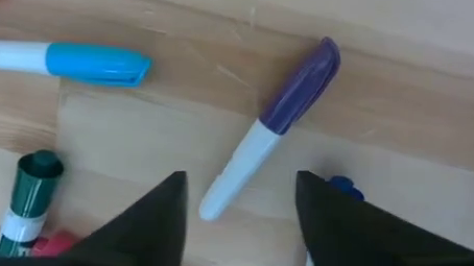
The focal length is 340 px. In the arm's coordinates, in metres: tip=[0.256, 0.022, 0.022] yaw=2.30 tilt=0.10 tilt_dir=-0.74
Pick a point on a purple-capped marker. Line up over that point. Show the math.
Purple-capped marker: pixel (276, 126)
Spot straight below the gripper: (242, 145)
Gap right in the image ≈ 0.012 m
Gap up in the image ≈ 0.009 m
Image right, in the arm's axes = (cos(yaw), sin(yaw)) = (cos(2.30), sin(2.30)) = (-0.666, 0.746)
Image up, in the arm's axes = (-sin(yaw), cos(yaw)) = (-0.746, -0.666)
Move = gap right · image right + gap up · image up = 0.012 · (-0.666, 0.746) + 0.009 · (-0.746, -0.666) = (-0.015, 0.003) m
Target = tip + move = (0.256, 0.022) + (-0.015, 0.003) = (0.241, 0.025) m
Distance to move = √((-0.015)² + 0.003²) = 0.015 m
Lined up already (within 0.02 m)? 0.015 < 0.02, so yes
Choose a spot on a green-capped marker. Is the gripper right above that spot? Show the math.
Green-capped marker: pixel (28, 199)
Spot straight below the gripper: (242, 145)
Gap right in the image ≈ -0.089 m
Gap up in the image ≈ -0.024 m
Image right, in the arm's axes = (cos(yaw), sin(yaw)) = (cos(2.30), sin(2.30)) = (-0.666, 0.746)
Image up, in the arm's axes = (-sin(yaw), cos(yaw)) = (-0.746, -0.666)
Move = gap right · image right + gap up · image up = -0.089 · (-0.666, 0.746) + (-0.024) · (-0.746, -0.666) = (0.077, -0.050) m
Target = tip + move = (0.256, 0.022) + (0.077, -0.050) = (0.333, -0.028) m
Distance to move = √(0.077² + (-0.050)²) = 0.092 m
Lined up (within 0.02 m)? 0.092 ≥ 0.02, so no
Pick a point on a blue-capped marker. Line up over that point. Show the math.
Blue-capped marker: pixel (45, 58)
Spot straight below the gripper: (242, 145)
Gap right in the image ≈ -0.074 m
Gap up in the image ≈ 0.034 m
Image right, in the arm's axes = (cos(yaw), sin(yaw)) = (cos(2.30), sin(2.30)) = (-0.666, 0.746)
Image up, in the arm's axes = (-sin(yaw), cos(yaw)) = (-0.746, -0.666)
Move = gap right · image right + gap up · image up = -0.074 · (-0.666, 0.746) + 0.034 · (-0.746, -0.666) = (0.024, -0.078) m
Target = tip + move = (0.256, 0.022) + (0.024, -0.078) = (0.280, -0.056) m
Distance to move = √(0.024² + (-0.078)²) = 0.082 m
Lined up already (within 0.02 m)? 0.082 ≥ 0.02, so no
